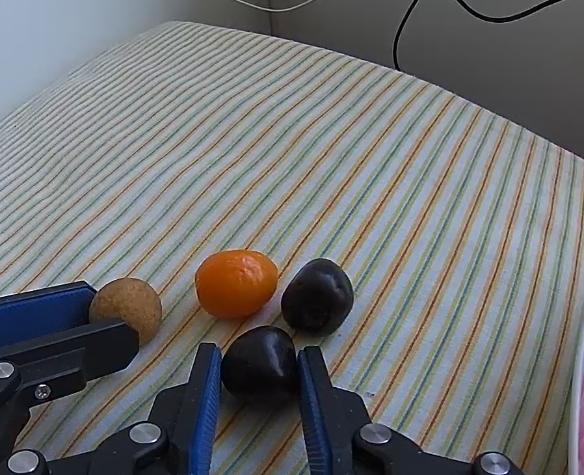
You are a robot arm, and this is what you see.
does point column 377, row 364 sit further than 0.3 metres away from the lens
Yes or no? no
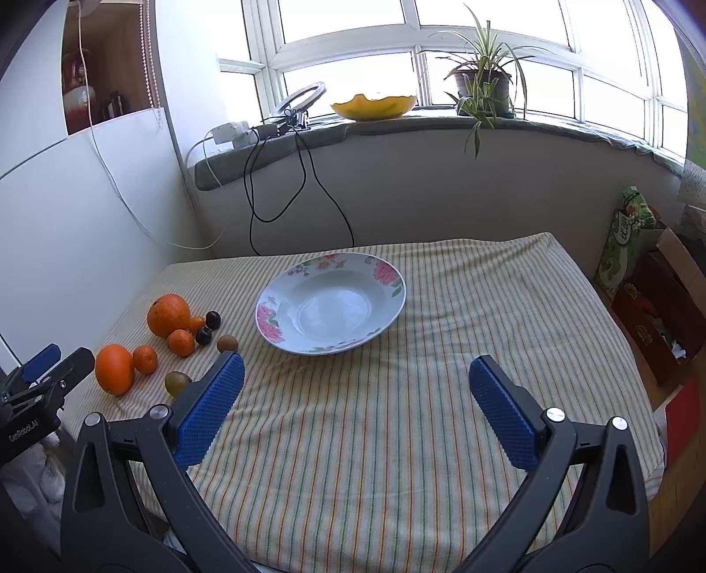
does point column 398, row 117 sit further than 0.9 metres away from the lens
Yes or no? no
